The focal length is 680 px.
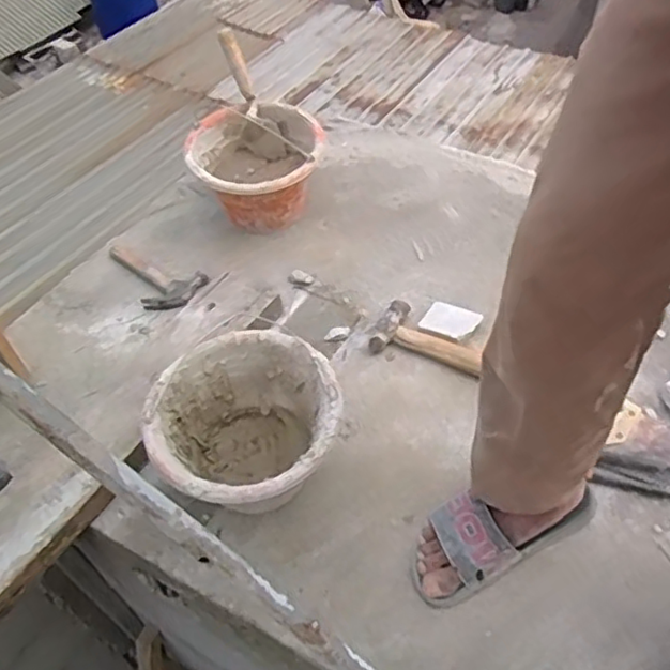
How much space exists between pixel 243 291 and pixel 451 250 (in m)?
0.394

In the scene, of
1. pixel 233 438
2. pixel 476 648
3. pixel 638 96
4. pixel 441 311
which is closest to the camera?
pixel 638 96

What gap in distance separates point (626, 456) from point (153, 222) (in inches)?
37.95

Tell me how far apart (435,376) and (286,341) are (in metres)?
0.274

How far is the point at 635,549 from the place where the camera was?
912 mm

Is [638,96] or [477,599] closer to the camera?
[638,96]

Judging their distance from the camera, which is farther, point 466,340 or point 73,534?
point 466,340

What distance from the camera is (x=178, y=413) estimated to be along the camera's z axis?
940 mm

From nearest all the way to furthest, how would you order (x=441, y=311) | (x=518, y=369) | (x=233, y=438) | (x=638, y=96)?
(x=638, y=96)
(x=518, y=369)
(x=233, y=438)
(x=441, y=311)

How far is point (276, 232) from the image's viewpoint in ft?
4.409

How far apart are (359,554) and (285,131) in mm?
827

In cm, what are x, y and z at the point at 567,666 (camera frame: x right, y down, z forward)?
(28.4, 40.5, 82.9)

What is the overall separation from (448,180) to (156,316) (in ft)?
2.116

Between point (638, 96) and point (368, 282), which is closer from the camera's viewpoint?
point (638, 96)

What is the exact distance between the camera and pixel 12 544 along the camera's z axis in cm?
89.7

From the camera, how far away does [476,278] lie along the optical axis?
1208 millimetres

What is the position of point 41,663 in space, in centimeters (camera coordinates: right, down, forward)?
(-68.6, 76.6, 158.3)

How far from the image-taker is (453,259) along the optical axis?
125.1 cm

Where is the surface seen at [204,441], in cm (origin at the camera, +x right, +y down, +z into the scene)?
(-19.5, 16.0, 101.7)

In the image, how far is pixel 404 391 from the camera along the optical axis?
1085mm

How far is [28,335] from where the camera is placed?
1196 mm

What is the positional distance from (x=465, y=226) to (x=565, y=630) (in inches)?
28.79

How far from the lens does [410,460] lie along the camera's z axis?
3.331 feet
